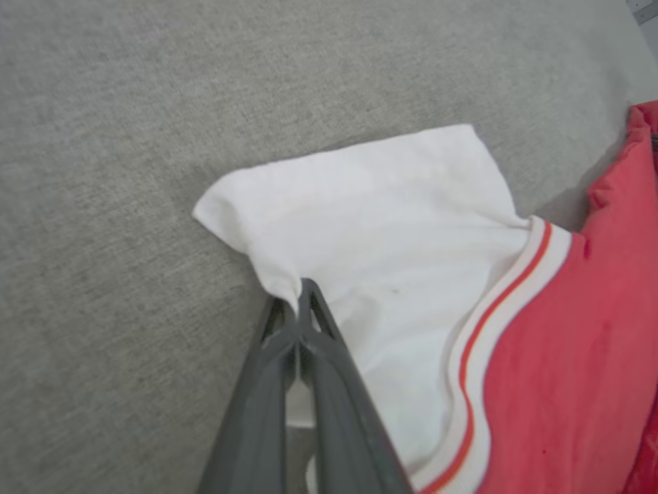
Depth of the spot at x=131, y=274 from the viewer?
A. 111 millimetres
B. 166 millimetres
A. 111 millimetres
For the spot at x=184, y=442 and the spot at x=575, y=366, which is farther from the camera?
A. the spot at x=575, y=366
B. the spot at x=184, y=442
A. the spot at x=575, y=366
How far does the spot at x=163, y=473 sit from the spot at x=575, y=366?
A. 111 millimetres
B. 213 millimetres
B. 213 millimetres
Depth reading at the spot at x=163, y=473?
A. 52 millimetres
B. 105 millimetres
B. 105 millimetres
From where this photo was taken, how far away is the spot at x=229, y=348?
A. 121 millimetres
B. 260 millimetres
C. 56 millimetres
A. 121 millimetres
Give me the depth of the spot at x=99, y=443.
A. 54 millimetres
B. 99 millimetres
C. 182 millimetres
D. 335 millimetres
B. 99 millimetres
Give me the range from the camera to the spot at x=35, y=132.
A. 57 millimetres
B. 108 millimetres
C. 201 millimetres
B. 108 millimetres
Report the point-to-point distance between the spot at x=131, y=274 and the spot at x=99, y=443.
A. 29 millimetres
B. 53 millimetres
B. 53 millimetres
